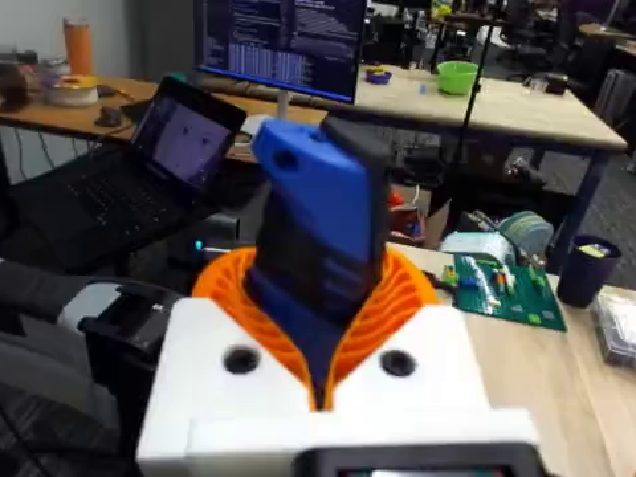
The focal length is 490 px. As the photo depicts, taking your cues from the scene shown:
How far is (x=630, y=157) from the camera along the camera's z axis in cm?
512.2

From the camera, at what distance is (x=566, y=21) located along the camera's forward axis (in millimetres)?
5901

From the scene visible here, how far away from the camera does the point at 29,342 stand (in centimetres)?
41.1

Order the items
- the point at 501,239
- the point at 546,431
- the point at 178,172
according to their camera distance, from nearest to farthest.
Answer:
the point at 546,431
the point at 178,172
the point at 501,239

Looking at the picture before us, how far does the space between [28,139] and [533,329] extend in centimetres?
275.9

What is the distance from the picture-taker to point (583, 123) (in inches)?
99.78

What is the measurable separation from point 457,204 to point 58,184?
2.557 meters

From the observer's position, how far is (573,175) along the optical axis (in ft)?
13.685

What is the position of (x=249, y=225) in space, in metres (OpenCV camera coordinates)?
(-0.245, -0.045, 1.730)

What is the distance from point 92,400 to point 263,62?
1407 millimetres

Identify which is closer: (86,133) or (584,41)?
(86,133)

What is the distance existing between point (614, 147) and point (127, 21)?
3.028 meters

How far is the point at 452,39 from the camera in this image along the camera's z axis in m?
3.348

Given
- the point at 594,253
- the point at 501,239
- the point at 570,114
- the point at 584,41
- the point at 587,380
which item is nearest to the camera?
the point at 587,380

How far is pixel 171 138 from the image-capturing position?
3.382ft

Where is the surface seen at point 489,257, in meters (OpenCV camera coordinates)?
(0.359, 0.040, 1.029)

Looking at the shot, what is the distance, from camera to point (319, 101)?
7.533 feet

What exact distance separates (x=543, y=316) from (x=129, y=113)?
4.913ft

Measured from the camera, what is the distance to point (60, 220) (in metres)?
0.891

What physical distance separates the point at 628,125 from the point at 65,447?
19.502 feet

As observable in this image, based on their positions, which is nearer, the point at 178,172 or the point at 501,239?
the point at 178,172

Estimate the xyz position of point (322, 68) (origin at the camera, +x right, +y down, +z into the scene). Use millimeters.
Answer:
(14, -541, 1532)

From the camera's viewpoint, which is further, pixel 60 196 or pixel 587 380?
pixel 60 196
